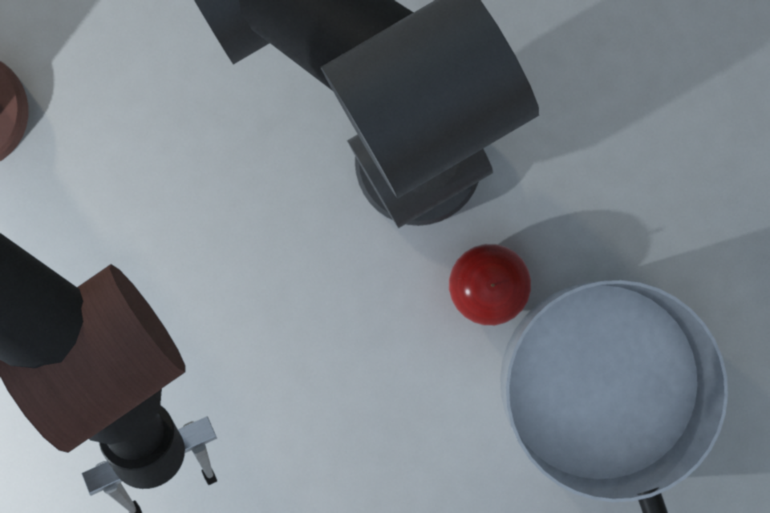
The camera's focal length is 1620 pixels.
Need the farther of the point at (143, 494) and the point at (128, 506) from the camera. the point at (143, 494)
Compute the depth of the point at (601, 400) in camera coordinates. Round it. 1.6 m
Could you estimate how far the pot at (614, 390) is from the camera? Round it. 1.6 m
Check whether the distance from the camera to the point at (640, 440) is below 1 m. no
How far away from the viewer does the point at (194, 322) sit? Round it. 1.6 m
